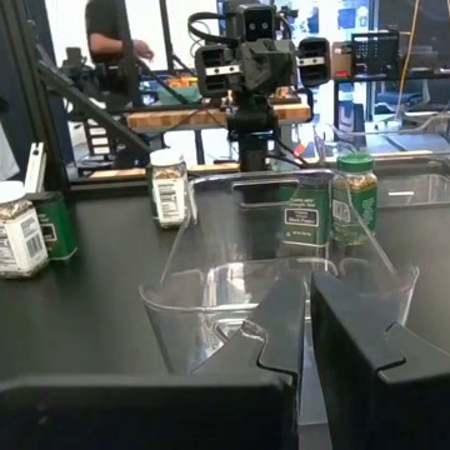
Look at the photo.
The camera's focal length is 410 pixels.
### From the middle of the image, which direction, left or right, should a sideways sweep go so that it meets the lid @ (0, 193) on its way to the border?
Left

### To set a sponge in the same half of the image as the lid, should the robot put it in the right or left half?
Left

### For the white-lidded jar @ (9, 218) to be kept by the crop, which half of the frame should be trimmed off, right or left?
Right

